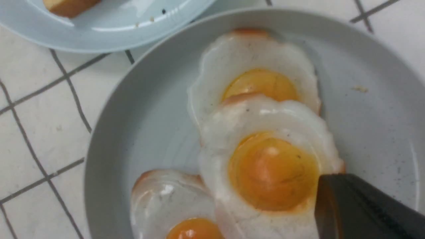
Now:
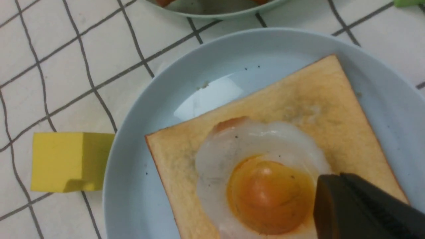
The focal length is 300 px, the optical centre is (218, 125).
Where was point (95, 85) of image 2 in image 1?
out of view
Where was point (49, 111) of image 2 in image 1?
out of view
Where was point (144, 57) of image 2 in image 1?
out of view
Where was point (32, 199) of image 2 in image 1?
out of view
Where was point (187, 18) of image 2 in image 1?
out of view
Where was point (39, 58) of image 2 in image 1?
out of view
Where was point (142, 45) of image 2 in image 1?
out of view
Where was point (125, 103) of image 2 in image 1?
out of view
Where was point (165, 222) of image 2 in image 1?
out of view
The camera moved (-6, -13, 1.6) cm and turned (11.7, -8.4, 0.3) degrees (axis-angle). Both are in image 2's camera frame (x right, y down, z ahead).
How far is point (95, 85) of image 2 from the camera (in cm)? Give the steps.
In image 1: out of view, so can't triangulate
Depth by eye ≈ 22.1 cm
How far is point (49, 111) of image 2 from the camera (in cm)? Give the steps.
In image 1: out of view, so can't triangulate
Depth by eye ≈ 22.8 cm
